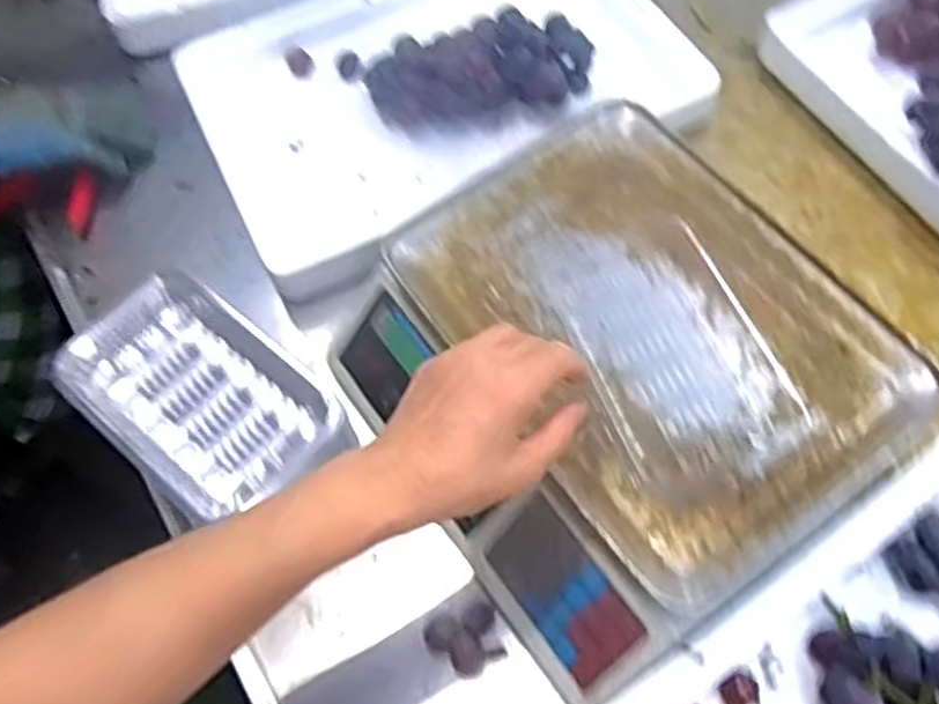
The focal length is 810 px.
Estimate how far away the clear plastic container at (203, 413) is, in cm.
55.7
